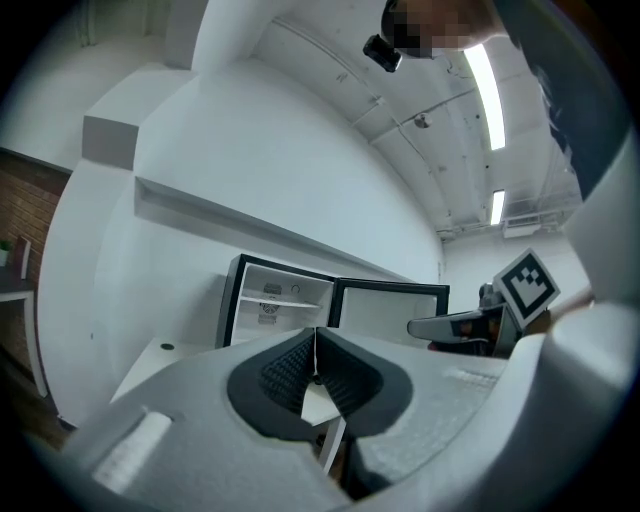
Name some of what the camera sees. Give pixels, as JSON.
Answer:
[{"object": "fridge", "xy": [280, 300]}]

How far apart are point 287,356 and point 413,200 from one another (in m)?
3.10

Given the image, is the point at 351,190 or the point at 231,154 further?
the point at 351,190

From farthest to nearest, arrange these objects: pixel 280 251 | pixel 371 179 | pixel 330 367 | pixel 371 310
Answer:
1. pixel 371 179
2. pixel 280 251
3. pixel 371 310
4. pixel 330 367

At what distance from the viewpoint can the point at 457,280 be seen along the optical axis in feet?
10.99

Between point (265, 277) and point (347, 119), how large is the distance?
1969 millimetres

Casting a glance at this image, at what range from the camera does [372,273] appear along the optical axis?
5.139ft

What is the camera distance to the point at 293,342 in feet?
0.28

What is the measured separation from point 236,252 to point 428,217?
3.90 meters

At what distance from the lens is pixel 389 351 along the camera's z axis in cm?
6.9

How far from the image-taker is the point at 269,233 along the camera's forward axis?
0.93 m

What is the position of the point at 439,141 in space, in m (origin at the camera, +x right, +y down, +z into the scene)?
(1.604, -1.512, 1.405)

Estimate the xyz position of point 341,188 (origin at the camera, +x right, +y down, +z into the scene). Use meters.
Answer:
(0.183, -0.543, 1.171)

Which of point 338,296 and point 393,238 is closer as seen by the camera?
point 338,296

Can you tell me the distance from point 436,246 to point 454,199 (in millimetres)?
1278

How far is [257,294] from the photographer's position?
0.65 m

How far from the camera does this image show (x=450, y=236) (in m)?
3.59

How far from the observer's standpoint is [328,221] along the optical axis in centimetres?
103.5
